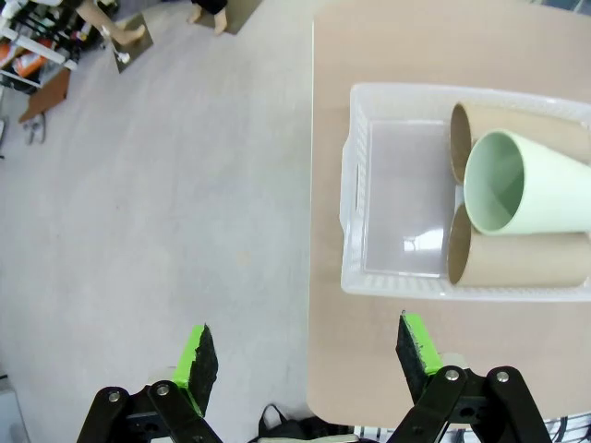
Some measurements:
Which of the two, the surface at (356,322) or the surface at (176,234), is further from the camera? The more distant is the surface at (176,234).
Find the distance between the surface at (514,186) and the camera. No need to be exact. Estimated at 265 mm.
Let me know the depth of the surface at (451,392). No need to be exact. Looks like 82 mm.
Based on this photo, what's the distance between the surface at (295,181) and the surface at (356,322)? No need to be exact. Roughly 973 mm.
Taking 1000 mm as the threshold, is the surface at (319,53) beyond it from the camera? no
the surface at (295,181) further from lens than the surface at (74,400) no
